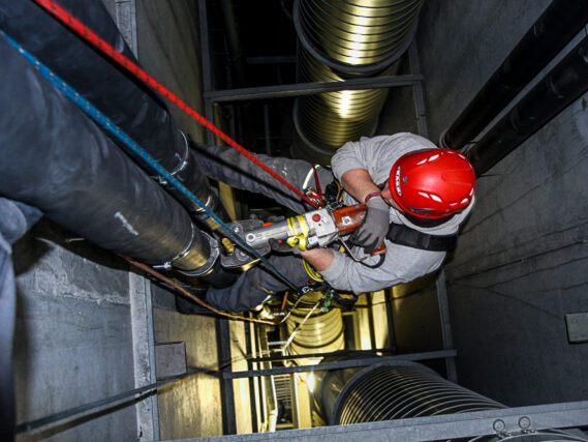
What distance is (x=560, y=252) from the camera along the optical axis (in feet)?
7.59

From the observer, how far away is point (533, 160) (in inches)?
99.3

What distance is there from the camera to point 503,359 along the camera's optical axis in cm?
304

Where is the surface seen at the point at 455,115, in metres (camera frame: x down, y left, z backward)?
(-0.91, -1.38, -3.70)

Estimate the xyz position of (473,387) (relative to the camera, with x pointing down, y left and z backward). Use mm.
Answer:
(1410, -1524, -3648)

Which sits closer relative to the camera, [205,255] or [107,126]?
[107,126]

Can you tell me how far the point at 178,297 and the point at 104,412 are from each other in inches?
50.5

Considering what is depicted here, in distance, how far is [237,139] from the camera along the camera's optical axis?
6803 mm

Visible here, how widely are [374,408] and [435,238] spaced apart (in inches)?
49.5

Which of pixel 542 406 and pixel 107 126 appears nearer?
pixel 107 126

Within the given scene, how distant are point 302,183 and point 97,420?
181cm

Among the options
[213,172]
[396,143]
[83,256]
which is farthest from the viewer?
[213,172]

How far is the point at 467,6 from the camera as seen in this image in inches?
129

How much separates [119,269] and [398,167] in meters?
1.44

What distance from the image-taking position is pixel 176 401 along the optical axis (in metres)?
2.44

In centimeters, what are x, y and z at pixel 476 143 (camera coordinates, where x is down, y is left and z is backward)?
(-55, -131, -308)

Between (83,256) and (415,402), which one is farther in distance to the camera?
(415,402)

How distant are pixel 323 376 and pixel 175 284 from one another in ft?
11.4

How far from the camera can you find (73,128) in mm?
942

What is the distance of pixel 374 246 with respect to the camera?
2214 millimetres

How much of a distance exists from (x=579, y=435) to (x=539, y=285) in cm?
112

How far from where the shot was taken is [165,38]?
2967 millimetres

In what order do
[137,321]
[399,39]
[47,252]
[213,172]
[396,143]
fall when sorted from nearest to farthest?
[47,252] < [137,321] < [396,143] < [213,172] < [399,39]
